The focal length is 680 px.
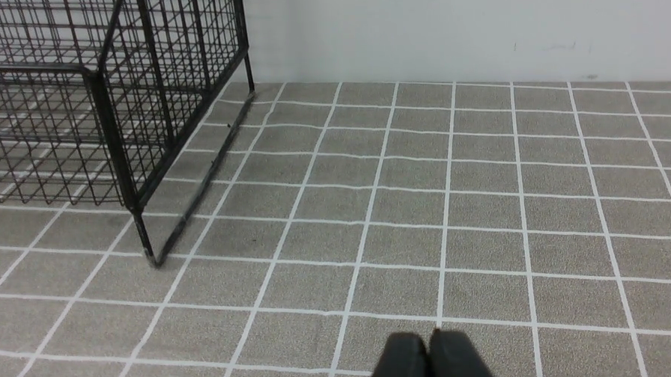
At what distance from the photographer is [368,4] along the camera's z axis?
0.607 metres

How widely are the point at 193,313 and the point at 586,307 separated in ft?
0.719

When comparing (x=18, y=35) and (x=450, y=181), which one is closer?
(x=450, y=181)

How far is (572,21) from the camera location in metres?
0.586

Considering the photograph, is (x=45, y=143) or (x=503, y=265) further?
(x=45, y=143)

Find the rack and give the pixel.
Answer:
(99, 75)

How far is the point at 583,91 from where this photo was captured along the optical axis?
0.596 metres

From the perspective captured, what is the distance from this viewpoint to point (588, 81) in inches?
24.10

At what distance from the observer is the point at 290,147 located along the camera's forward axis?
1.765 ft

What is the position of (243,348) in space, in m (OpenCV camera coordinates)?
(-0.048, 0.084, 0.362)

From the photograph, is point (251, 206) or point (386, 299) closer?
point (386, 299)

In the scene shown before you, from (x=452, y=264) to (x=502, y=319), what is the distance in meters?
0.054

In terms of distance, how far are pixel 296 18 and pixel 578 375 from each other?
0.415 m

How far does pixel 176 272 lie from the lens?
418mm

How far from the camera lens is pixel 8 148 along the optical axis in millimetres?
555

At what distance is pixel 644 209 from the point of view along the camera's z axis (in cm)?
44.1

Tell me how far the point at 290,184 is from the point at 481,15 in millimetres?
244

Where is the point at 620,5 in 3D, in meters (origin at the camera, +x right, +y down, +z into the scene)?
(0.245, -0.158, 0.571)
